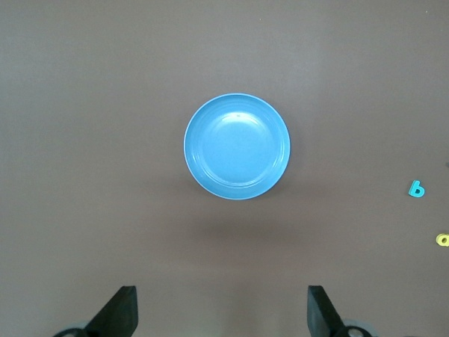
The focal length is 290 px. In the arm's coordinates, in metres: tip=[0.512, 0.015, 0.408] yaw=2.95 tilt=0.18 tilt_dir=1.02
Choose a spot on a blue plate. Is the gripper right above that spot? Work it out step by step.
Blue plate: pixel (236, 137)
Going straight down, the gripper lands at: (248, 161)
Offset right in the picture ≈ -0.023 m
Offset up in the picture ≈ 0.045 m
Picture right, in the arm's axes = (cos(yaw), sin(yaw)) = (cos(2.95), sin(2.95)) = (-0.982, 0.190)
Picture up, in the arm's axes = (-sin(yaw), cos(yaw)) = (-0.190, -0.982)
Move = offset right * picture right + offset up * picture up = -0.023 * (-0.982, 0.190) + 0.045 * (-0.190, -0.982) = (0.014, -0.049) m
Target = tip + move = (0.512, 0.015) + (0.014, -0.049) = (0.526, -0.034) m
Distance to move = sqrt(0.014^2 + (-0.049)^2) = 0.051 m
Lined up (within 0.02 m)? 0.051 >= 0.02, so no
